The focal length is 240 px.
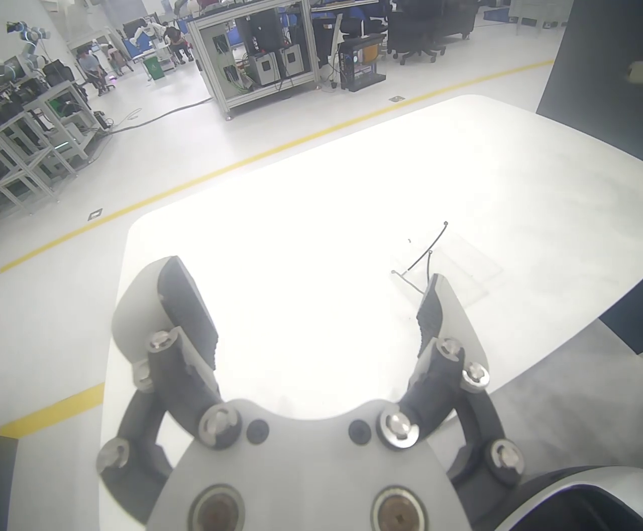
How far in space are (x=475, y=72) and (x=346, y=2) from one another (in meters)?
1.627

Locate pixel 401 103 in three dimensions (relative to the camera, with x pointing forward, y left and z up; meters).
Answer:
(2.291, -0.867, 1.582)

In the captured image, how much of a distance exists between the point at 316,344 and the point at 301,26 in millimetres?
3594

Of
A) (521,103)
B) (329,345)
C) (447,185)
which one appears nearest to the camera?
(329,345)

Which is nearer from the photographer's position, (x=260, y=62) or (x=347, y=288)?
(x=347, y=288)

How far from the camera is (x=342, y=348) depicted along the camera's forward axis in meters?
0.294

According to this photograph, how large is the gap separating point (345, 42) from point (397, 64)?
105.1 centimetres

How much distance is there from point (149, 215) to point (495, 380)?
0.689 m

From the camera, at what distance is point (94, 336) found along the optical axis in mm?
1250

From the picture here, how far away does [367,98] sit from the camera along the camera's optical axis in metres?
2.501

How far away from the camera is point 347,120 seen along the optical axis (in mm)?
2237

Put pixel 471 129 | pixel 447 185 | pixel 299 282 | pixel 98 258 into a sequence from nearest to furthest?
1. pixel 299 282
2. pixel 447 185
3. pixel 471 129
4. pixel 98 258

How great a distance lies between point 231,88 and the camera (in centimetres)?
268.8

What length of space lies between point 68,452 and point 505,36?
6.443m

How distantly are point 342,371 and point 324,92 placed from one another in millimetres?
3374

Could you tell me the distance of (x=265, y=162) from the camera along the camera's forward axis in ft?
6.684

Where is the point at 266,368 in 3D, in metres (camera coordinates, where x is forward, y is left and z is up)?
(0.296, 0.057, -0.128)

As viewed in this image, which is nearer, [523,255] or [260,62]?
[523,255]

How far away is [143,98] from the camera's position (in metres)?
4.549

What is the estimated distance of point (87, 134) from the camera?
3057 millimetres

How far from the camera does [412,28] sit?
9.324ft

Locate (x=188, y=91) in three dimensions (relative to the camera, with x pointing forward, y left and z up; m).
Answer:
(4.117, 2.217, 3.091)

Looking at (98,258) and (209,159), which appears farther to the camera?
(209,159)
